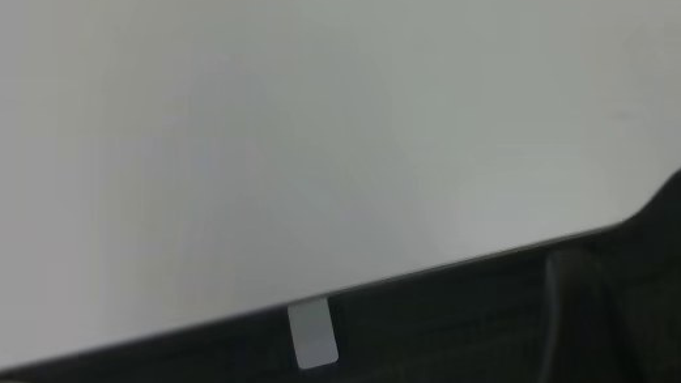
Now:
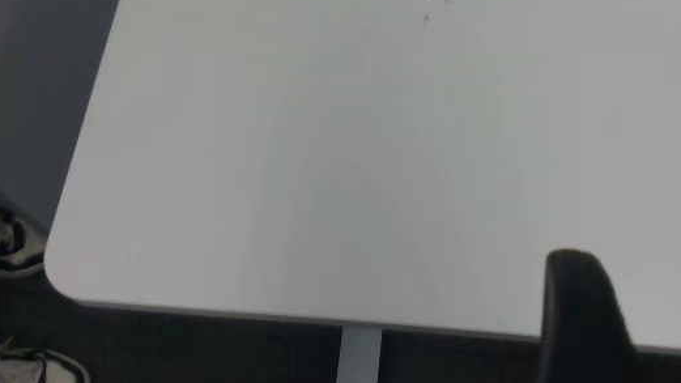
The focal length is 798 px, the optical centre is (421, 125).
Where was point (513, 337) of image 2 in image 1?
[424, 273]
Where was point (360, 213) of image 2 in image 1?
[236, 200]
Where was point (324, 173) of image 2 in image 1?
[185, 169]
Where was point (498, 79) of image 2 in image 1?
[336, 15]
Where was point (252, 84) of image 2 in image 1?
[76, 97]
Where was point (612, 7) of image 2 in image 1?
out of view
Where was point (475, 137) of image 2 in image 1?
[330, 85]
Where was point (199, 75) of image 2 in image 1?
[13, 105]
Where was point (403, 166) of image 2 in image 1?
[266, 137]
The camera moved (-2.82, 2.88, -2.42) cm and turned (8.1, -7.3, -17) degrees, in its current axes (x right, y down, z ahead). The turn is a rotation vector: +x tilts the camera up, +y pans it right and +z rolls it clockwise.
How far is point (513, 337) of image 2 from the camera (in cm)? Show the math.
In image 1: (424, 273)
Lens distortion: small
Corrected for the turn = (424, 273) rotated by (-8.1, 7.3, 17) degrees = (464, 403)
Disparity in y = 403 − 337 = 66 px
Pixels from centre = 403 − 125 = 278 px
Depth = (focal length × move down − pixels from centre × move ahead) / disparity = (798 × 2.88 − 278 × (-2.42)) / 66 = (2298.24 − (-672.76)) / 66 = 2971 / 66 = 45.0 cm
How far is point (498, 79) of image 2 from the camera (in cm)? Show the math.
In image 1: (336, 15)
Lens distortion: small
Corrected for the turn = (336, 15) rotated by (-8.1, 7.3, 17) degrees = (456, 122)
Disparity in y = 122 − 79 = 43 px
Pixels from centre = 122 − 125 = -3 px
Depth = (focal length × move down − pixels from centre × move ahead) / disparity = (798 × 2.88 − (-3) × (-2.42)) / 43 = (2298.24 − 7.26) / 43 = 2290.98 / 43 = 53.3 cm
